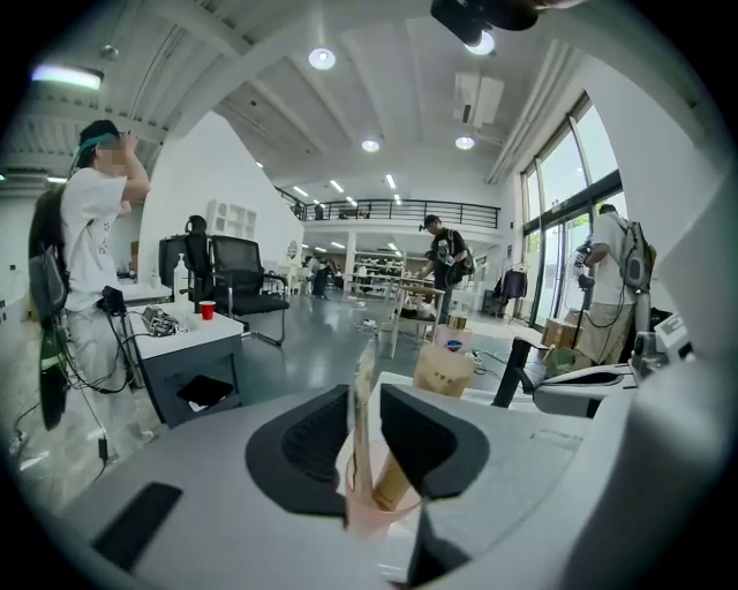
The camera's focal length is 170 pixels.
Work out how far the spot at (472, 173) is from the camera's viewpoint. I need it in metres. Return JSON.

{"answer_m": 4.52}

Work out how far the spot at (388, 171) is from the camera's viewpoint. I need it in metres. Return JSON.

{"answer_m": 5.31}

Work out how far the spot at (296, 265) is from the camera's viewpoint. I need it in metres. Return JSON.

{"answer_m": 4.52}

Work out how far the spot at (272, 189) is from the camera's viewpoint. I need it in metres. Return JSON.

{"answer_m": 3.42}

